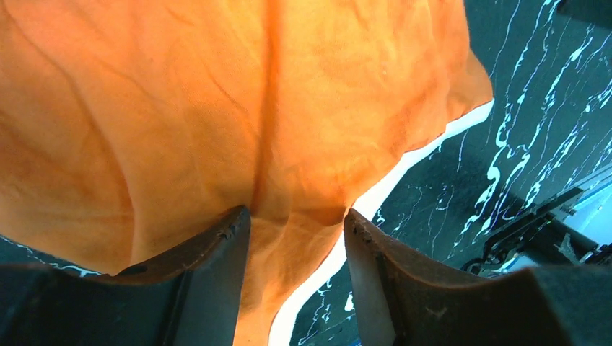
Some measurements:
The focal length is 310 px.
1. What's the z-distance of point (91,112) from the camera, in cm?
The camera is 10 centimetres from point (91,112).
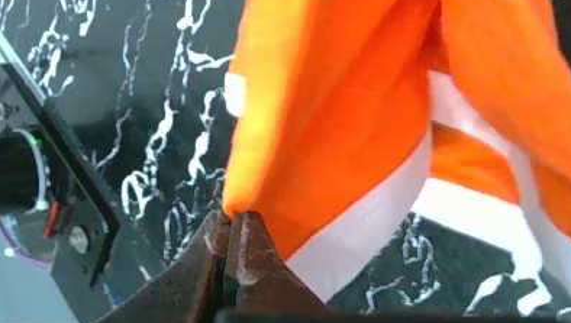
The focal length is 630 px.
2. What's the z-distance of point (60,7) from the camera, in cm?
The camera is 43 centimetres from point (60,7).
